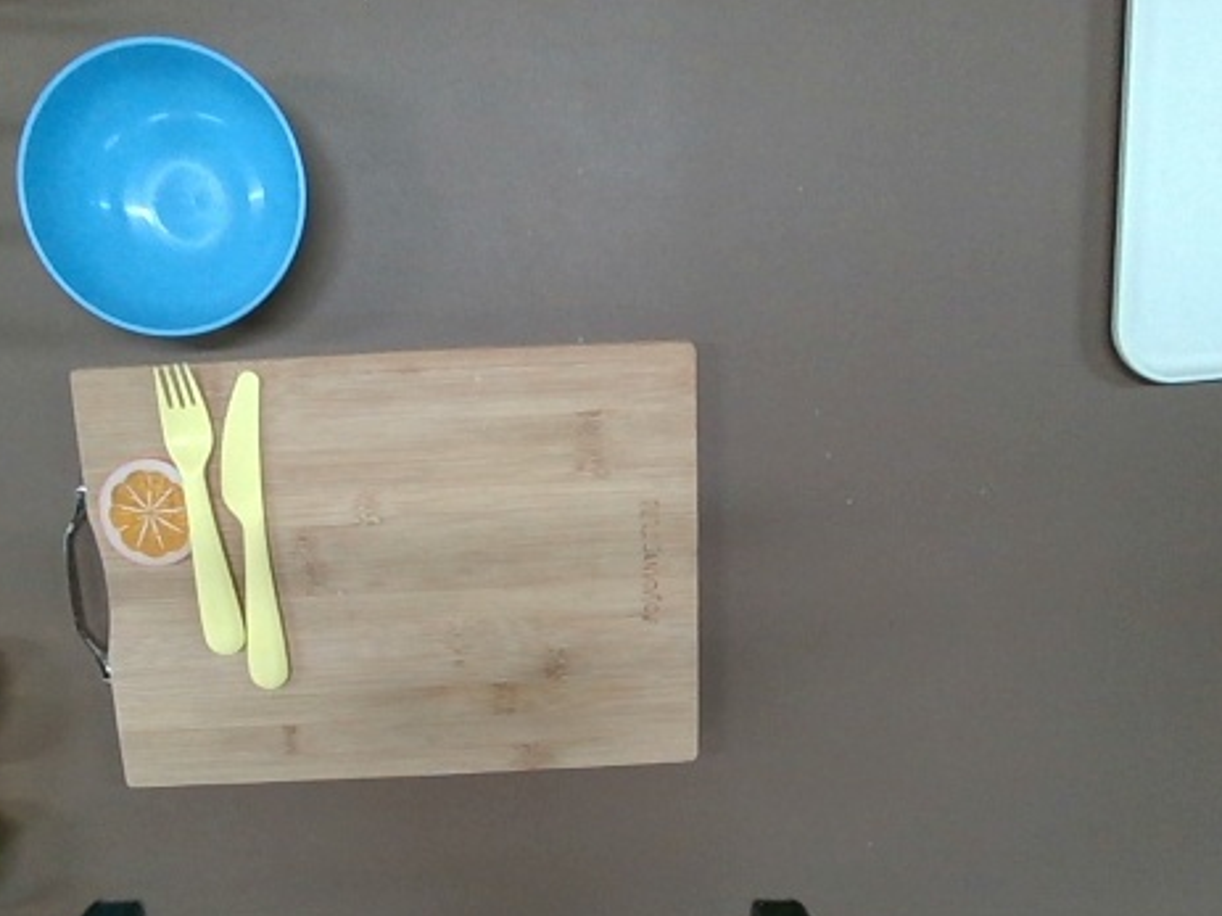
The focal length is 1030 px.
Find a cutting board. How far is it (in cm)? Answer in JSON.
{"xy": [481, 510], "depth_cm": 55.2}
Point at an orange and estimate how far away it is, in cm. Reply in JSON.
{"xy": [141, 505], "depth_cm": 54.3}
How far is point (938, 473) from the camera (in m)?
0.57
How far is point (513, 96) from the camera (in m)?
0.52
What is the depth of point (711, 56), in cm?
51.9
